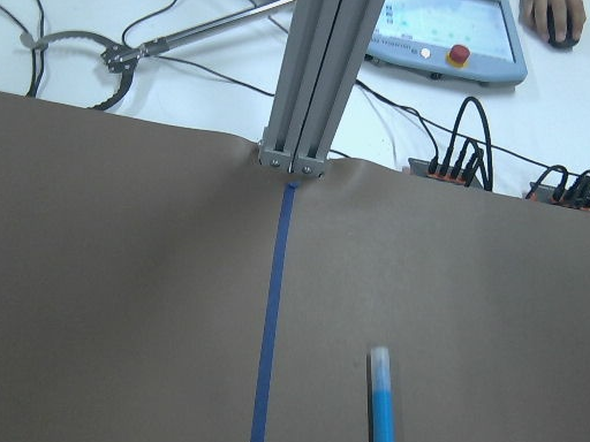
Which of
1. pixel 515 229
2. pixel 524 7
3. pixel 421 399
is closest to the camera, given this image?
pixel 421 399

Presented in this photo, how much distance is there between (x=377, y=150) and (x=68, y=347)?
1.542 feet

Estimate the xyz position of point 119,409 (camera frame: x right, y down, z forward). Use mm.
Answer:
(-127, 137, 390)

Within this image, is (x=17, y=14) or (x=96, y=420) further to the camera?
(x=17, y=14)

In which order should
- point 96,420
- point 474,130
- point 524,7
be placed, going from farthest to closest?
1. point 524,7
2. point 474,130
3. point 96,420

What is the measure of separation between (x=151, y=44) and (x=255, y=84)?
147 millimetres

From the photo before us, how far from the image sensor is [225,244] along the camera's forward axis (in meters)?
0.482

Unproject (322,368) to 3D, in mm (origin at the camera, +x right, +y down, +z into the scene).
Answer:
(22, 121, 435)

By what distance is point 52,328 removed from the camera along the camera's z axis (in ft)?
1.355

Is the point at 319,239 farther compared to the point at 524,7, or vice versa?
the point at 524,7

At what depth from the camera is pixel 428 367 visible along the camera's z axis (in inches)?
17.87

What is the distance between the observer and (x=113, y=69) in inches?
27.33

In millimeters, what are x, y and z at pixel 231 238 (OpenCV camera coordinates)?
(-58, 16, 486)

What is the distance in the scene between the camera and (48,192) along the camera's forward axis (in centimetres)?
47.7

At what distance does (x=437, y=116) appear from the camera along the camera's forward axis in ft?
2.585

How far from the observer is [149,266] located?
1.498 feet

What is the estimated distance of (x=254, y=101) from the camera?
2.419 feet

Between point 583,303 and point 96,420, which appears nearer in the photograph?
point 96,420

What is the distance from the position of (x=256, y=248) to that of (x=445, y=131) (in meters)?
0.414

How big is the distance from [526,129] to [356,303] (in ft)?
1.642

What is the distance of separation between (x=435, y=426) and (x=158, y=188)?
318mm

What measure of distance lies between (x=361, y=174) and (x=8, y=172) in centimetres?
33.2

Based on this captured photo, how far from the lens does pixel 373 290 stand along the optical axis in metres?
0.486
